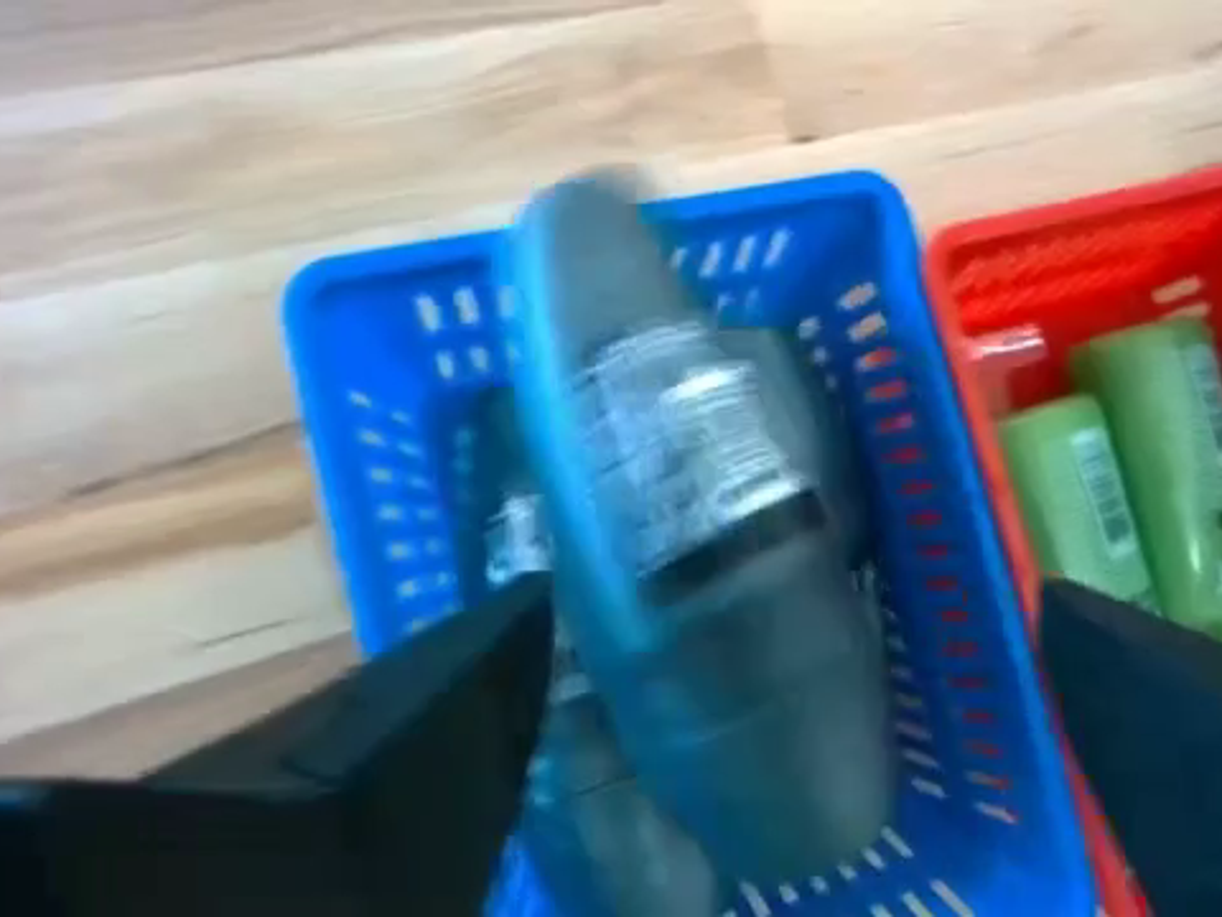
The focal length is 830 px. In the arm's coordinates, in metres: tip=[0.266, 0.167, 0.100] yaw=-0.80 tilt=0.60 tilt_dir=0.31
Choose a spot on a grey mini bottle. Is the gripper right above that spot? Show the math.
Grey mini bottle: pixel (681, 513)
Where the gripper would land: (749, 611)
Error right in the picture ≈ -0.011 m
Error up in the picture ≈ 0.015 m
Picture right, in the arm's axes = (cos(yaw), sin(yaw)) = (cos(-0.80), sin(-0.80)) = (0.697, -0.717)
Picture up, in the arm's axes = (-sin(yaw), cos(yaw)) = (0.717, 0.697)
Move = error right × picture right + error up × picture up = -0.011 × (0.697, -0.717) + 0.015 × (0.717, 0.697) = (0.003, 0.018) m
Target = tip + move = (0.266, 0.167) + (0.003, 0.018) = (0.269, 0.185) m
Length of the move = √(0.003² + 0.018²) = 0.018 m
Lined up (within 0.02 m)? 0.018 < 0.02, so yes
